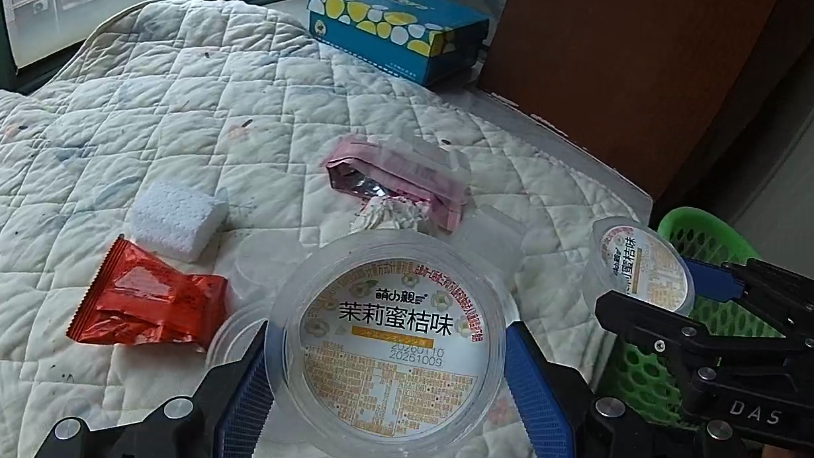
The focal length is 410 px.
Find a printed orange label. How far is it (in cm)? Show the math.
Location: (395, 361)
Opposite edges: (331, 411), (458, 284)
Span in pixels = √((458 − 331)² + (411 − 284)²) = 180 px
True span ≈ 5.3 cm
Depth = focal length × true span ÷ span in pixels = 410 × 5.3 ÷ 180 = 12.1 cm
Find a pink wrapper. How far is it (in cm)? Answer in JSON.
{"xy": [398, 183], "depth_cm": 34.0}
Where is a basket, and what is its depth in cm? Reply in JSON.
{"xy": [703, 232], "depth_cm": 37.2}
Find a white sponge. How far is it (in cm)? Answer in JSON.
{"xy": [170, 216], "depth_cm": 26.6}
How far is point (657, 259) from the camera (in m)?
0.182
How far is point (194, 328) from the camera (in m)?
0.213
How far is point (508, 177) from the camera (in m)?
0.405
